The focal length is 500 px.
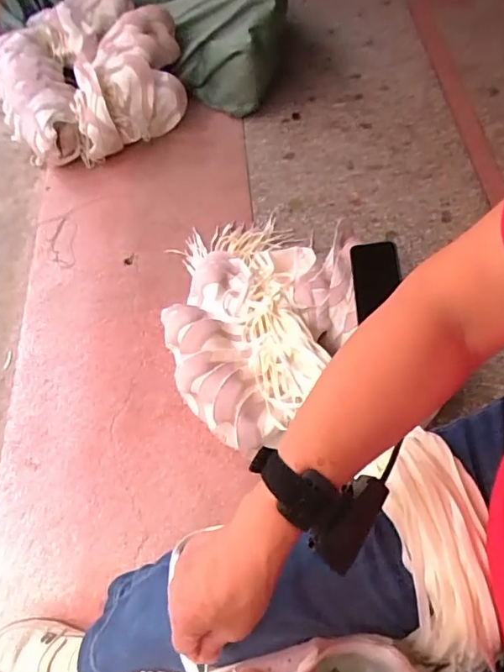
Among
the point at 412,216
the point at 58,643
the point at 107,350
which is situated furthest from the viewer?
the point at 412,216

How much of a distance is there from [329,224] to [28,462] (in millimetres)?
784

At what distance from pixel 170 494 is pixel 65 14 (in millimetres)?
1238

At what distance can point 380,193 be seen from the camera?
1.176 metres

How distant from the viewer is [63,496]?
85.1 cm

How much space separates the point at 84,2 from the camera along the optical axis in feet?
4.582

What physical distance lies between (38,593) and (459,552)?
692mm

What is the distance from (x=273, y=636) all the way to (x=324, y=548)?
0.103m

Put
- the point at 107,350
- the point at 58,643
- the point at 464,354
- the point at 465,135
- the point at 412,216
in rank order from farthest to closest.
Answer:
the point at 465,135, the point at 412,216, the point at 107,350, the point at 58,643, the point at 464,354

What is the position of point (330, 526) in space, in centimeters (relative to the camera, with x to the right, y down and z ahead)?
(5.4, 13.1, 33.9)

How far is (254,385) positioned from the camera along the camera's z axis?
30.37 inches

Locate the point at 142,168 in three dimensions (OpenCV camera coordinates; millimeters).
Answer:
(-270, -411, 1226)

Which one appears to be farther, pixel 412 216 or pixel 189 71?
pixel 189 71

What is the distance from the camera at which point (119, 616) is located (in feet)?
1.886

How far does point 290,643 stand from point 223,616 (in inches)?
3.67

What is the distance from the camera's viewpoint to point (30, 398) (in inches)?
37.43

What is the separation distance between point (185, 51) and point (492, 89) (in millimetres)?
813

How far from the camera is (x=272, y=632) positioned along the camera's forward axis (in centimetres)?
38.0

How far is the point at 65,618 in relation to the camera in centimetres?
75.4

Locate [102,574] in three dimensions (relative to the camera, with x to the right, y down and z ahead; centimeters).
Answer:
(-24.4, 38.9, 78.5)

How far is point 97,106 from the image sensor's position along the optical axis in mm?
1138

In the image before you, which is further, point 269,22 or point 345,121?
point 345,121

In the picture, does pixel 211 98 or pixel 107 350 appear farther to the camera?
pixel 211 98
